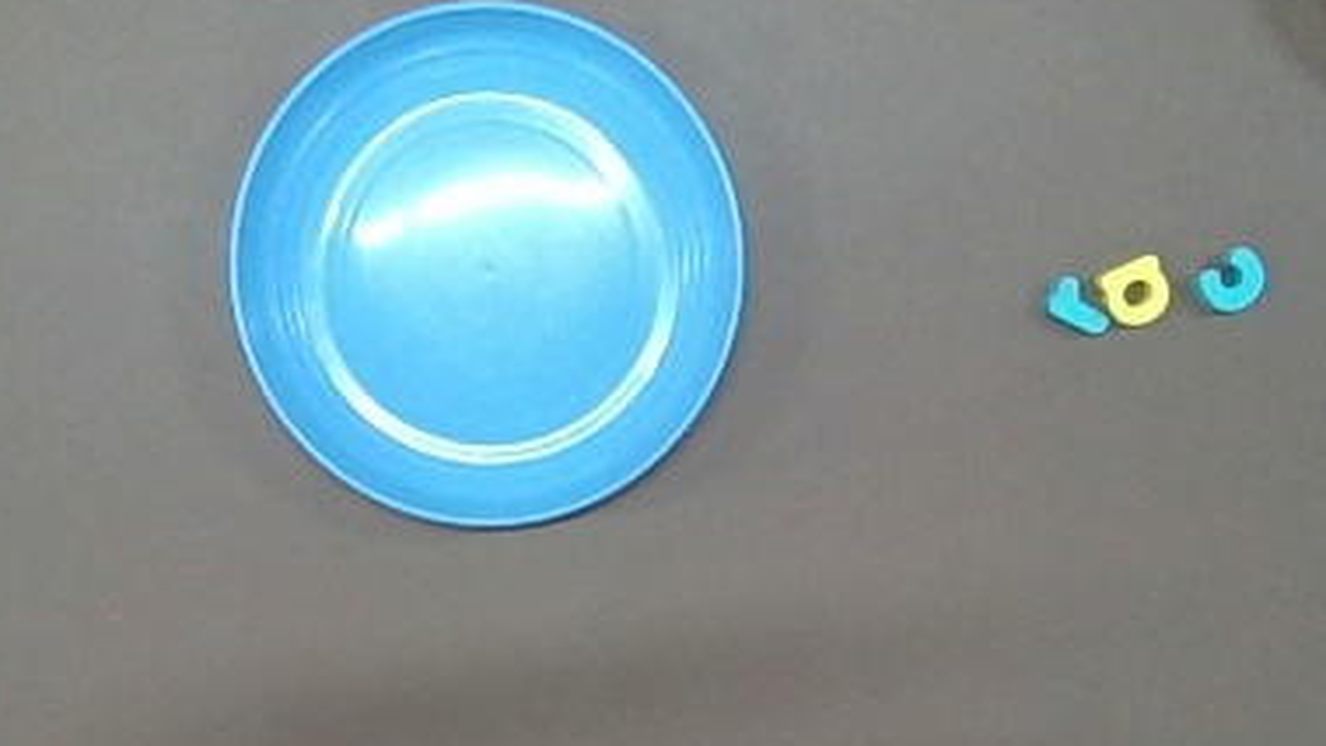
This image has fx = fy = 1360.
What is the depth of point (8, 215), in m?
0.54
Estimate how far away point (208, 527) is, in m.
0.56
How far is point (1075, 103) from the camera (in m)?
0.53
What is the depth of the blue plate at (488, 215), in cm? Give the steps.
Actual span ~ 19.8 cm
Opposite edges: (304, 80), (670, 447)
Apparent span = sqrt((670 - 304)**2 + (447 - 80)**2) = 518 px
Depth = focal length * actual span / apparent span = 1360 * 19.8 / 518 = 52.0 cm
